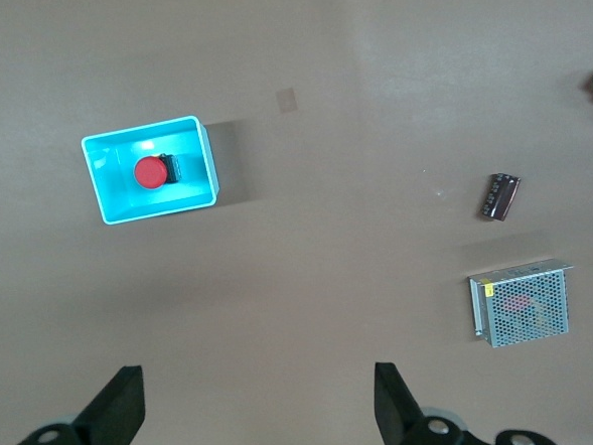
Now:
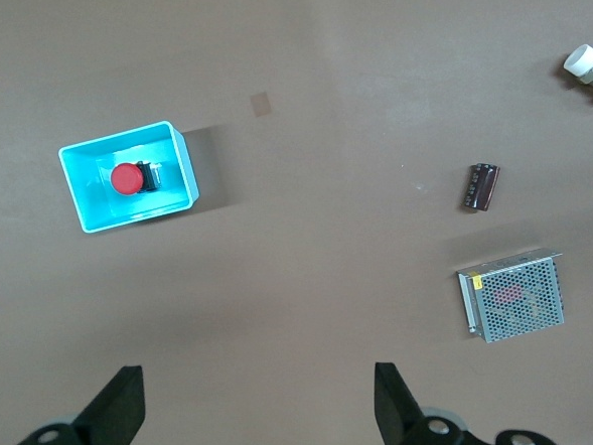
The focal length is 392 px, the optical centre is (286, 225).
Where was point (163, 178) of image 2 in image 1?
[184, 170]
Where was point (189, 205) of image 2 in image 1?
[212, 202]
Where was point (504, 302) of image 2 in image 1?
[513, 310]
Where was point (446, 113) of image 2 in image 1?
[472, 120]
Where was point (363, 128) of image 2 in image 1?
[388, 131]
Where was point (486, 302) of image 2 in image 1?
[496, 309]
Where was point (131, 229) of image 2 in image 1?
[152, 221]
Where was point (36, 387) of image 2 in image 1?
[49, 368]
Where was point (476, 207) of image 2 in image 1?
[493, 217]
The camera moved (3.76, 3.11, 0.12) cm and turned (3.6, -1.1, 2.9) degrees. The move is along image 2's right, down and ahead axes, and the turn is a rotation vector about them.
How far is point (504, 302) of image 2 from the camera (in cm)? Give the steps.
In image 1: (513, 310)
Lens distortion: small
Corrected for the turn = (513, 310) rotated by (-3.6, 1.1, -2.9) degrees = (531, 325)
Shift in x = 531 - 504 = 27 px
Pixels from centre = 531 - 286 = 245 px
Depth = (focal length * move right - pixels from centre * move ahead) / shift = (392 * 3.76 - 245 * 0.12) / 27 = (1473.92 - 29.4) / 27 = 1444.52 / 27 = 53.5 cm
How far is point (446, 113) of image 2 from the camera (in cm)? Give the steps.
In image 1: (472, 120)
Lens distortion: small
Corrected for the turn = (472, 120) rotated by (-3.6, 1.1, -2.9) degrees = (473, 136)
Shift in x = 473 - 446 = 27 px
Pixels from centre = 473 - 286 = 187 px
Depth = (focal length * move right - pixels from centre * move ahead) / shift = (392 * 3.76 - 187 * 0.12) / 27 = (1473.92 - 22.44) / 27 = 1451.48 / 27 = 53.8 cm
